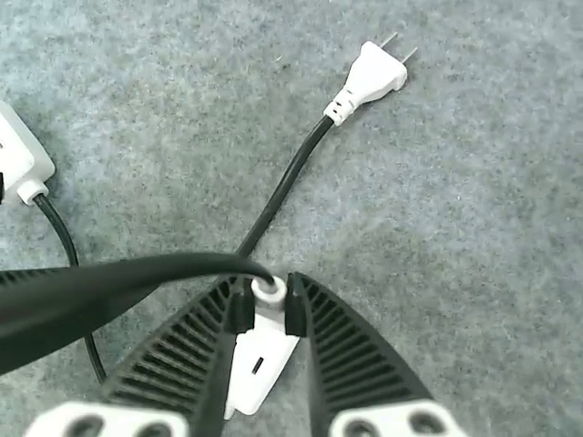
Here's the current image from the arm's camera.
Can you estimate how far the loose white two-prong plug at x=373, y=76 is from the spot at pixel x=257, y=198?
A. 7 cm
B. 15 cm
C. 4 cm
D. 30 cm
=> A
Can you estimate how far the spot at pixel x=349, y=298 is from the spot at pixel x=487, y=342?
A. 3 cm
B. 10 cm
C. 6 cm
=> C
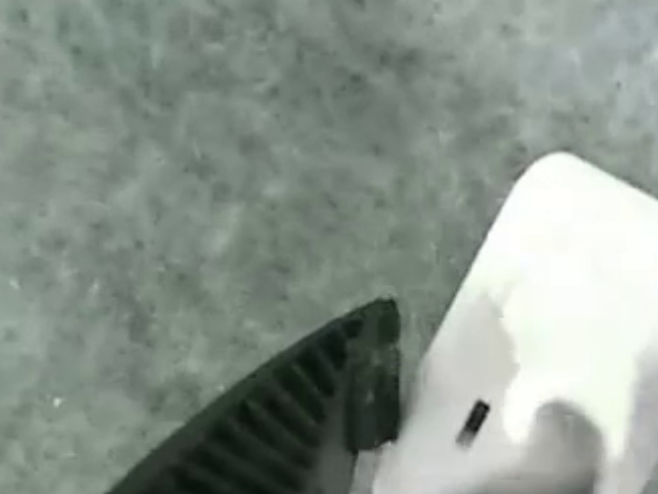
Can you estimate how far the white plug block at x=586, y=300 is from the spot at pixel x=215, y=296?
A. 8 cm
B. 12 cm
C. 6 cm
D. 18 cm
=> C
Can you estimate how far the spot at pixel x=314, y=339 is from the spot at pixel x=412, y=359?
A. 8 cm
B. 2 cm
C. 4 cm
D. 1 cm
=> B
